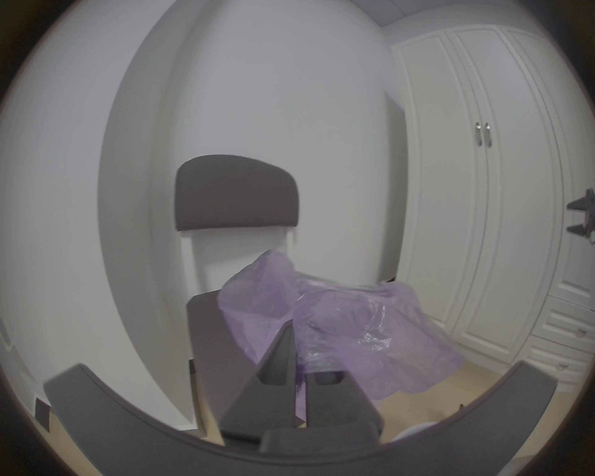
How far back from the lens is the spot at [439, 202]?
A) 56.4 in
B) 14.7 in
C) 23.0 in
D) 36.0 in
C) 23.0 in
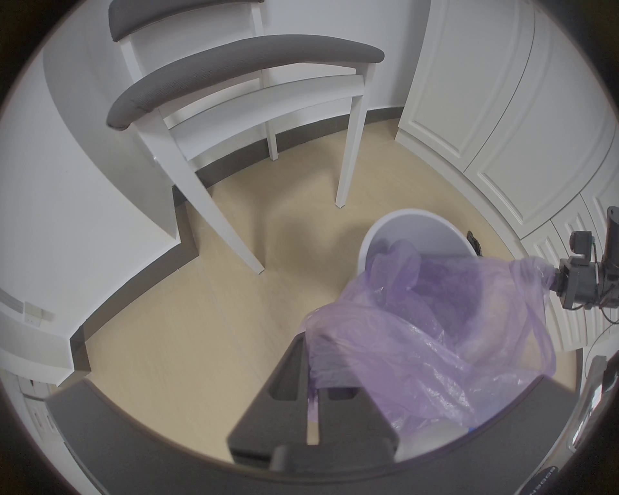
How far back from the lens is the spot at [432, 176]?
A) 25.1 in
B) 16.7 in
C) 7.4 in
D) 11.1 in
A) 25.1 in
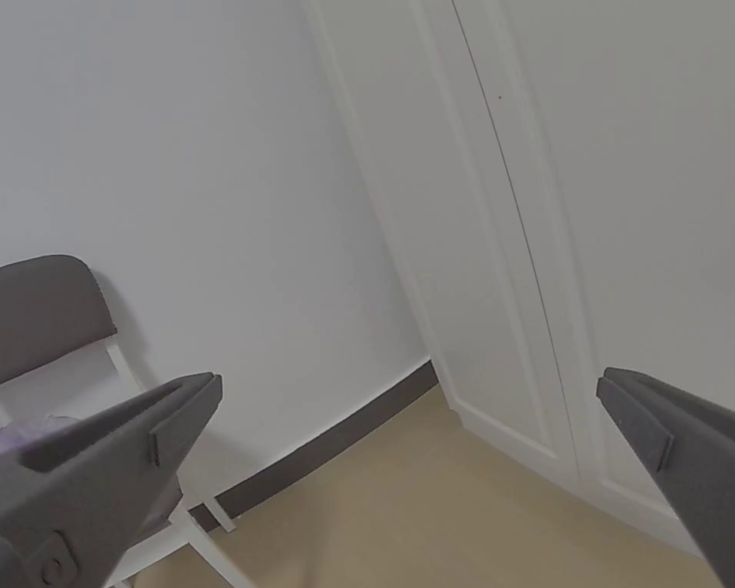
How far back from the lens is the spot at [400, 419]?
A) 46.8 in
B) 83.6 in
A) 46.8 in
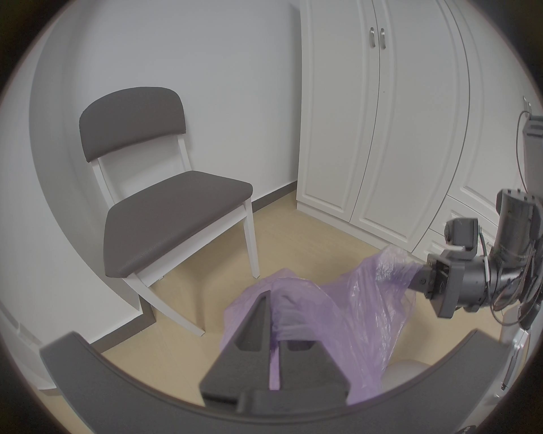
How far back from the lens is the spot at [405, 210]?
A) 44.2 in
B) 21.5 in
B) 21.5 in
